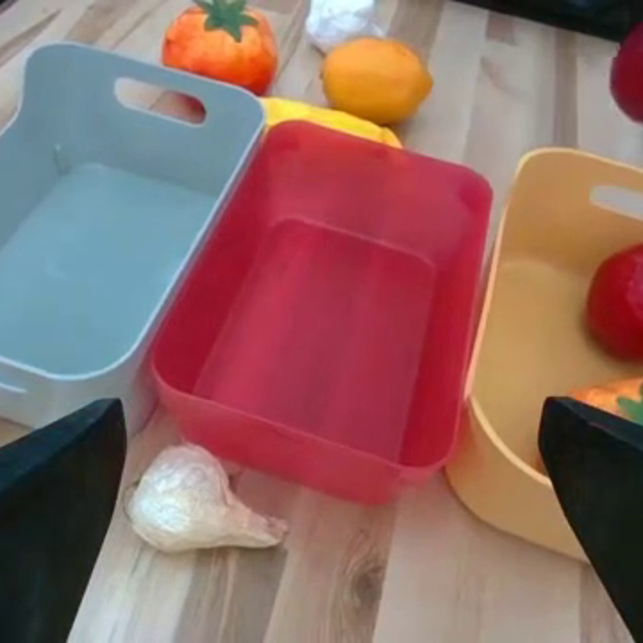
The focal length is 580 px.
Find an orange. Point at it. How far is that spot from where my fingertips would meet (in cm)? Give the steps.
Where the fingertips would meet: at (334, 428), depth ≈ 11.0 cm
Orange: at (375, 77), depth ≈ 39.8 cm
Ahead = object depth - fingertip depth = 39.8 - 11.0 = 28.8 cm
Right of the fingertips ≈ 5.6 cm
Down from the fingertips ≈ -19.2 cm
Straight-line distance = √(ahead² + right² + down²) = √(28.8² + 5.6² + (-19.2)²) = 35.1 cm
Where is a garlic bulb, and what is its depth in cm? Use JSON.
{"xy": [190, 515], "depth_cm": 22.6}
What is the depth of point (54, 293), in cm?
31.7
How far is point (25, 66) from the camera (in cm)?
31.2
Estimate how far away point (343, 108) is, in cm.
41.4
